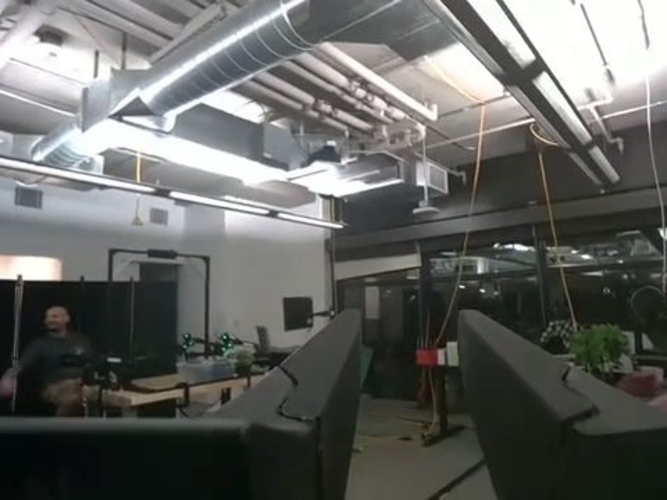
Q1. For this image, determine the depth of the spot at pixel column 278, row 406.
(a) 13 centimeters
(b) 6 centimeters
A1. (b) 6 centimeters

Q2. The spot at pixel column 407, row 32 is how far from the camera?
(a) 200 centimeters
(b) 308 centimeters
A2. (a) 200 centimeters

Q3. is the spot at pixel column 285, row 42 further away than 300 centimeters from cam
(a) Yes
(b) No
A3. (b) No

Q4. What is the distance between the spot at pixel column 234, row 111 and the spot at pixel column 278, row 406, measured point to point?
(a) 815 centimeters
(b) 404 centimeters
(c) 200 centimeters
A4. (b) 404 centimeters

Q5. Tell me which of the spot at pixel column 330, row 156 and the spot at pixel column 171, row 146 is more distant from the lens.
(a) the spot at pixel column 330, row 156
(b) the spot at pixel column 171, row 146
A5. (a) the spot at pixel column 330, row 156

Q6. The spot at pixel column 234, row 111 is how far from the camera?
(a) 228 centimeters
(b) 135 centimeters
(c) 648 centimeters
(d) 384 centimeters
A6. (d) 384 centimeters

Q7. please estimate depth for the spot at pixel column 59, row 114
(a) 383 centimeters
(b) 626 centimeters
(c) 235 centimeters
(d) 144 centimeters
A7. (a) 383 centimeters

